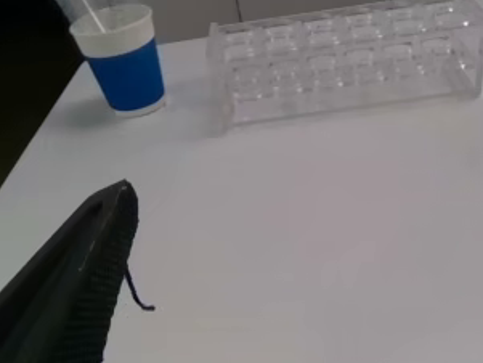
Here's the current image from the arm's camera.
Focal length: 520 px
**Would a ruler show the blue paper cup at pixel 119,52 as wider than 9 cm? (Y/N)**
N

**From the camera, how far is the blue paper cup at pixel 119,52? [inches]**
18.8 in

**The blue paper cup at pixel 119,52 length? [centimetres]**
10.2 cm

